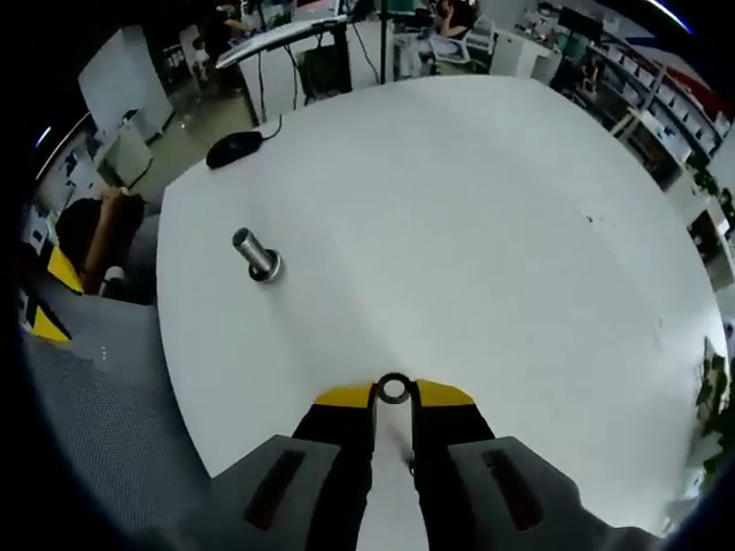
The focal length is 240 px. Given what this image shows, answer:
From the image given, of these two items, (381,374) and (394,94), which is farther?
(394,94)

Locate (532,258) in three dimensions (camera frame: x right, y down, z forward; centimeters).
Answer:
(16.5, -1.8, 23.6)

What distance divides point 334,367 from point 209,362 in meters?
0.139

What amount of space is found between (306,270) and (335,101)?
377 mm

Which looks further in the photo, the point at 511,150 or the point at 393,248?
the point at 511,150

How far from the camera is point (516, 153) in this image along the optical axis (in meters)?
0.317

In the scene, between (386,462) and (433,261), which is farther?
(433,261)

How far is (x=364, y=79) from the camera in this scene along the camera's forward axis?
4.773 feet

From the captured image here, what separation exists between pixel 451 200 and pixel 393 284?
0.416ft

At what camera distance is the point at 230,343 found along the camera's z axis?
201 mm

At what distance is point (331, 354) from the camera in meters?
0.200

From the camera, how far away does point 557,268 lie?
9.09 inches

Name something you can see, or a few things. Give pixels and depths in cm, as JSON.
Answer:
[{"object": "thicker bolt", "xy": [256, 254], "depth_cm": 19.3}, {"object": "white table", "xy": [495, 230], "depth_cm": 25.1}, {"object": "small metal washer", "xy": [394, 389], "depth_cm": 18.6}, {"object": "black mouse", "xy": [232, 145], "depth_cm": 30.5}]

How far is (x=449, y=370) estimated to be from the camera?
0.192 metres

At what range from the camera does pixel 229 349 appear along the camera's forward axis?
0.652 feet

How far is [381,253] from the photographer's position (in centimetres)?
24.0

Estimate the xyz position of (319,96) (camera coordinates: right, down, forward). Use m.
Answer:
(-0.576, -1.575, 1.675)

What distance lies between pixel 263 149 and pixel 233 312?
275 millimetres
